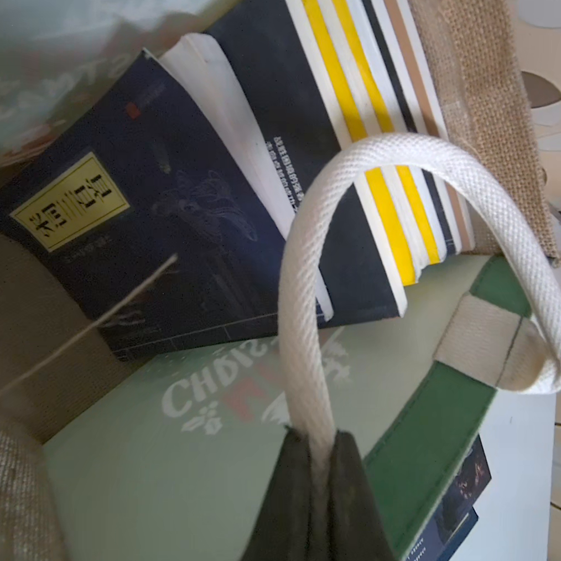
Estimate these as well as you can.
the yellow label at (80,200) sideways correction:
5.2 inches left.
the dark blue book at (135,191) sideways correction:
3.6 inches left.
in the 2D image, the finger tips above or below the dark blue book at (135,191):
Below.
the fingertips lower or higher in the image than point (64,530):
Higher.
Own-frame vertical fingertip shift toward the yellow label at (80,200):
Up.
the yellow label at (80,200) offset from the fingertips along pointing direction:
5.0 inches.
